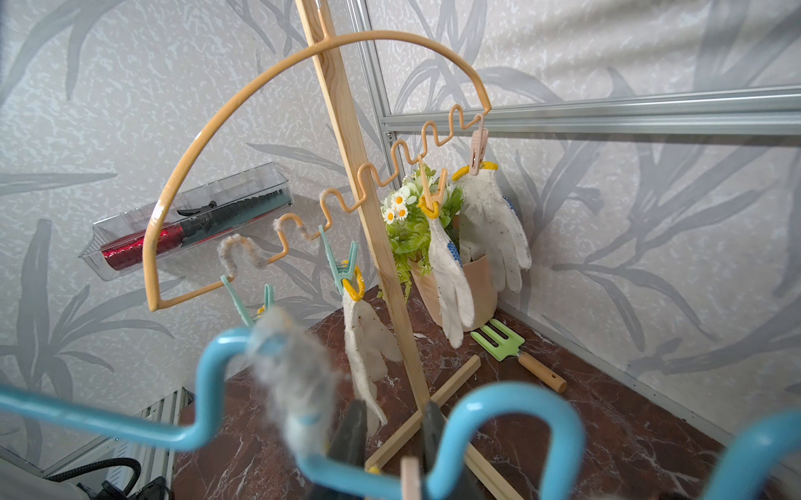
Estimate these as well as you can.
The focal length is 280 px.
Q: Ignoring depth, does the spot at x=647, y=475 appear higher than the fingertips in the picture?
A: nope
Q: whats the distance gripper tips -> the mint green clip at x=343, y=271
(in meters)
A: about 0.21 meters
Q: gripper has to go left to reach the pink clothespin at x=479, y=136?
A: nope
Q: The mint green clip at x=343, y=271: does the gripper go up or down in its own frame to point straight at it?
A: down
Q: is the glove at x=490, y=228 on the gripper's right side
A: yep
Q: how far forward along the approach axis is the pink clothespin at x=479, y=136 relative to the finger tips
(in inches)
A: about 14 inches
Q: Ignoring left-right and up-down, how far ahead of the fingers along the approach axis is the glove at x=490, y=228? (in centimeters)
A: about 35 centimeters
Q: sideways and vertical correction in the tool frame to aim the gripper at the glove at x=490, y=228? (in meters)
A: right by 0.15 meters, down by 0.08 meters
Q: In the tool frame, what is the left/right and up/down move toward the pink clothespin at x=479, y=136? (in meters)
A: right by 0.12 meters, up by 0.05 meters
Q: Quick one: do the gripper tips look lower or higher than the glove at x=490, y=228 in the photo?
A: lower
